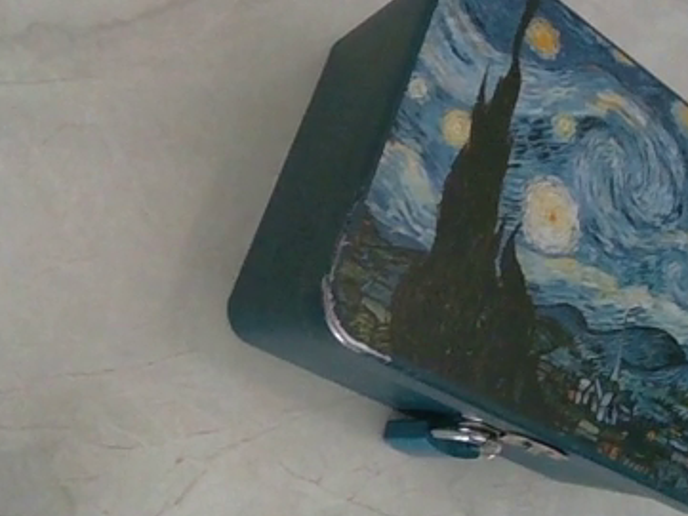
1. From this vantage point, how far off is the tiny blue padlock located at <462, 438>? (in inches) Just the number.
9.5
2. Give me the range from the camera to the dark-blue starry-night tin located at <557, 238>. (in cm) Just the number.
22.1
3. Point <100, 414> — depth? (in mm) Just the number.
224
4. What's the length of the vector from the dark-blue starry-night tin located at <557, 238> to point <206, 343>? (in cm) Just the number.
11.4
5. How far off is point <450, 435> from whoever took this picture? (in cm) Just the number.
24.2
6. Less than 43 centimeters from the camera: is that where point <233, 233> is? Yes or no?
Yes
